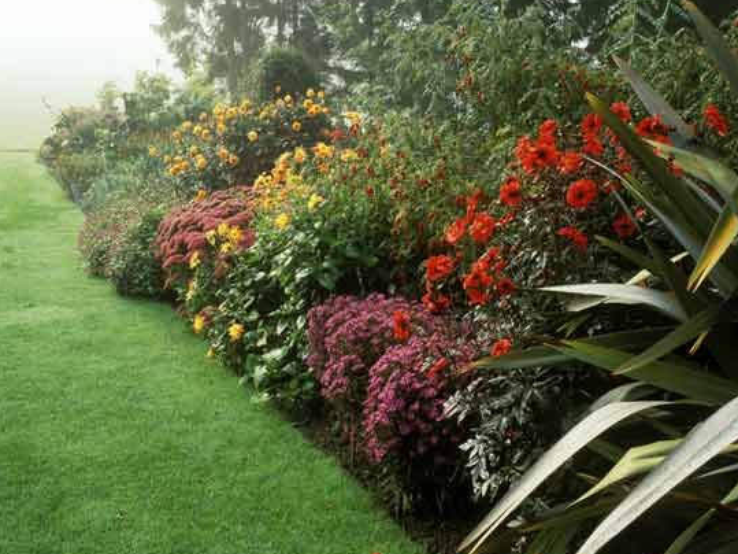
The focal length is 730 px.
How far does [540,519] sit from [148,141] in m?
13.3

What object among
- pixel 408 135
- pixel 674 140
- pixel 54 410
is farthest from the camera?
pixel 408 135

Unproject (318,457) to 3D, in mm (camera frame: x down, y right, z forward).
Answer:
(939, -264, 3806)

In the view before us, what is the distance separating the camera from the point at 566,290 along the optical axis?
2121mm

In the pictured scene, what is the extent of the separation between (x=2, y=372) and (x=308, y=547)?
3046mm

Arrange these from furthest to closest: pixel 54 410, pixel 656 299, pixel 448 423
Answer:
pixel 54 410 → pixel 448 423 → pixel 656 299

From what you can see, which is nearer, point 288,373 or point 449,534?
point 449,534

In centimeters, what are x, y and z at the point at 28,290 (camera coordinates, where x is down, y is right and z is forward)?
(13, -340, 723)

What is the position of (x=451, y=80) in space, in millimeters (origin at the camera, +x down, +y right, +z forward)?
(-1846, 772, 6826)

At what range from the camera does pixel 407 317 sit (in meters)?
3.33

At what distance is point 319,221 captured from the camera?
15.4ft

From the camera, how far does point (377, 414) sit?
9.80ft

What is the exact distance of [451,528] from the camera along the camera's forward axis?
10.2 ft

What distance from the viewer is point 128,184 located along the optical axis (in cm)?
1050

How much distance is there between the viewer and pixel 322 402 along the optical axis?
4.35 m

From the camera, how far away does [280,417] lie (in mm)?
4330

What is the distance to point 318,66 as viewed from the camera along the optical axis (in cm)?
2030

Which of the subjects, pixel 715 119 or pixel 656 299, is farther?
pixel 715 119

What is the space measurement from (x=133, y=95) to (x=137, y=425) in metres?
12.9

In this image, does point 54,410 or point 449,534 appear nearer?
point 449,534

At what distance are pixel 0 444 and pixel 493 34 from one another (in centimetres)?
382

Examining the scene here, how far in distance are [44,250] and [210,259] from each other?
4.31 meters

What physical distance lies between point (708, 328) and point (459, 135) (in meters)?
3.26
